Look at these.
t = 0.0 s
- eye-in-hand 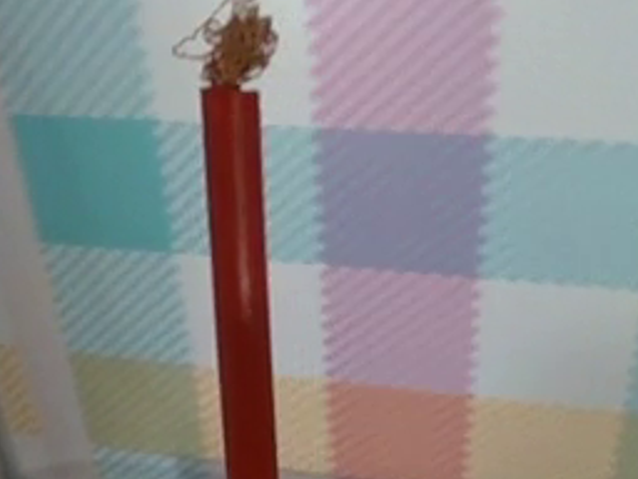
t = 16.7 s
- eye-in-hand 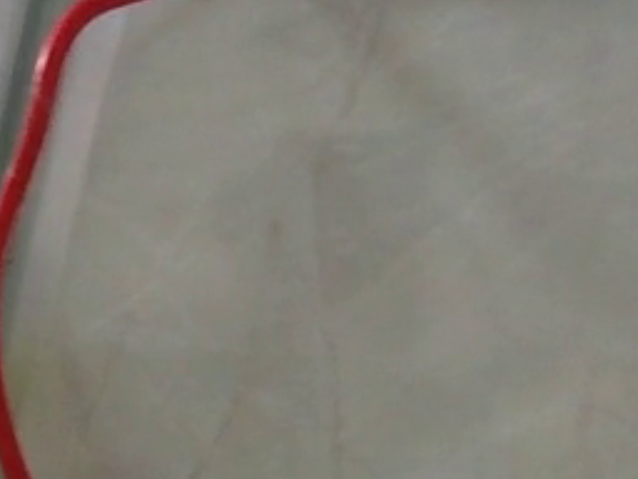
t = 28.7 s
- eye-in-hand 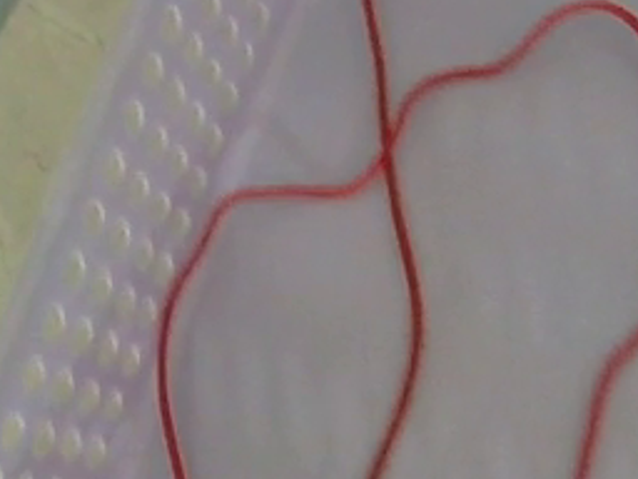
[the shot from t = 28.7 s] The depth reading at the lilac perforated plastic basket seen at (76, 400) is 27 centimeters.
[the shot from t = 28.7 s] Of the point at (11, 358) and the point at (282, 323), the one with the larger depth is the point at (282, 323).
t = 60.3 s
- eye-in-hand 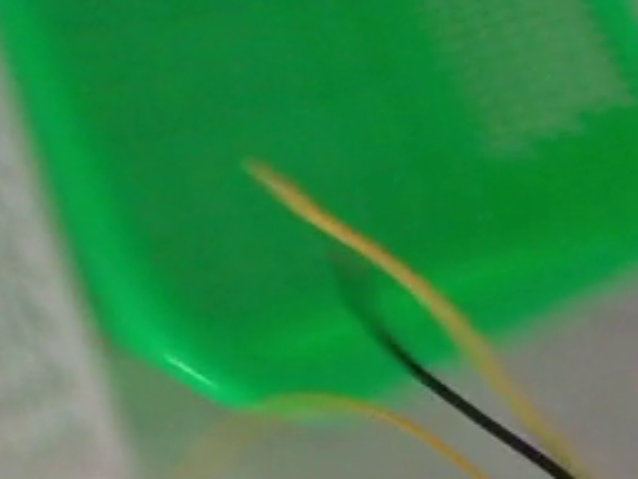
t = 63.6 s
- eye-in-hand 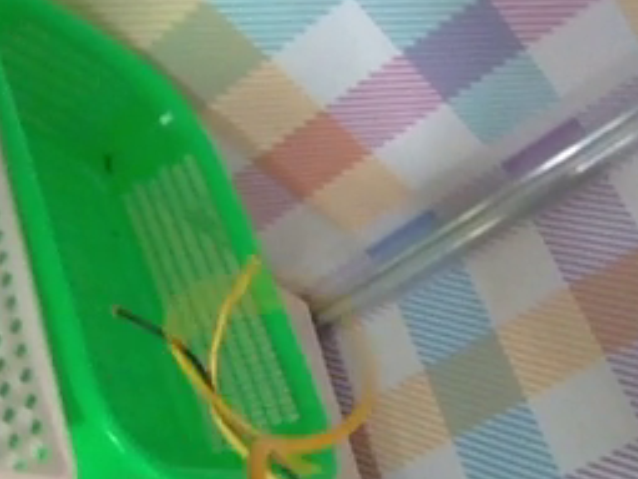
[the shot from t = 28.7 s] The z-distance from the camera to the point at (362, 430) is 29 centimeters.
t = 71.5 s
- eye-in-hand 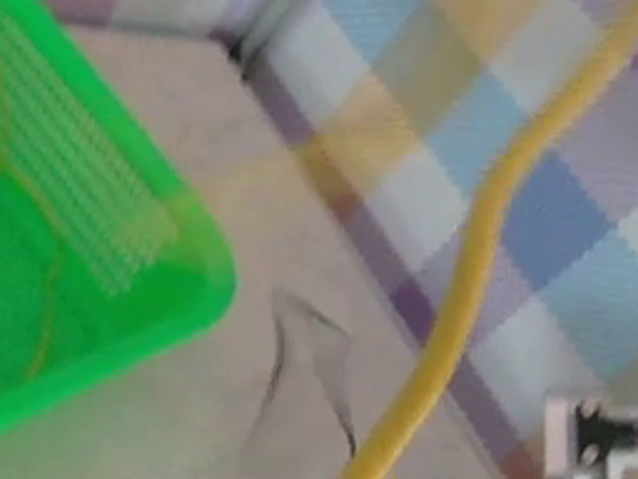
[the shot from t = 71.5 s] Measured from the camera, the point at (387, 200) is 91 centimeters away.
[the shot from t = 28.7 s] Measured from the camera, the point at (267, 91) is 33 centimeters away.
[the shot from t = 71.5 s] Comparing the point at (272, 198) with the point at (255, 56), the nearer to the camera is the point at (272, 198).
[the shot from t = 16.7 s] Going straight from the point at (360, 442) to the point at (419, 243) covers 3 centimeters.
